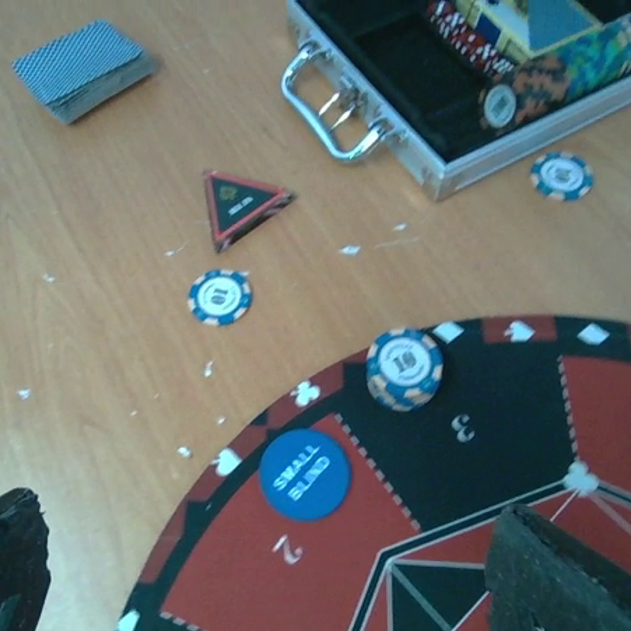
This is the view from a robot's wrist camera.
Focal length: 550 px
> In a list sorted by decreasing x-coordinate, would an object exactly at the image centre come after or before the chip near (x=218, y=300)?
before
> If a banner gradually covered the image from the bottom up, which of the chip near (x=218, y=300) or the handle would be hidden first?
the chip
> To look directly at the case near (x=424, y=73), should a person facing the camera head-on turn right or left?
left
